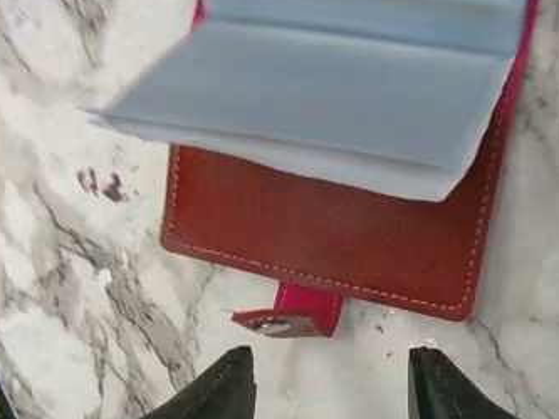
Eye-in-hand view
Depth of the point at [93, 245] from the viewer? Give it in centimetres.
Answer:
approximately 25.2 centimetres
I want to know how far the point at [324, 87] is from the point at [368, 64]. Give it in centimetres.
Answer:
approximately 1.7 centimetres
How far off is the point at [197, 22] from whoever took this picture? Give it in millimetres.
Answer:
approximately 217 millimetres
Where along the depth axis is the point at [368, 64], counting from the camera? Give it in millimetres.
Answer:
approximately 183 millimetres
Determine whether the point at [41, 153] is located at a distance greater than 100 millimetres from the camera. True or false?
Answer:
true
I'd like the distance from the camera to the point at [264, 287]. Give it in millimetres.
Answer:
approximately 223 millimetres
